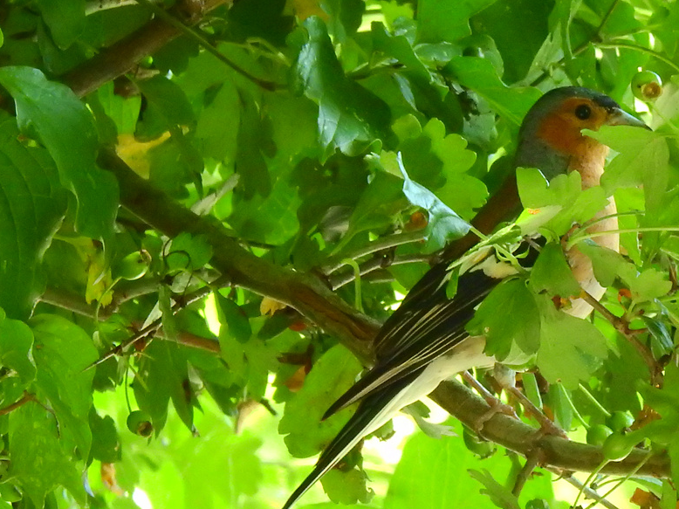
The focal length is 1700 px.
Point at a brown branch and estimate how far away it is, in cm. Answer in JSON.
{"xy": [356, 326], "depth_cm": 40.9}
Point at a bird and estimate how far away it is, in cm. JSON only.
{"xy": [476, 274], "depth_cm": 46.1}
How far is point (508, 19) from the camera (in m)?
0.434
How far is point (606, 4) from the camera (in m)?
0.453
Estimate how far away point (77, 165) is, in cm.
36.3
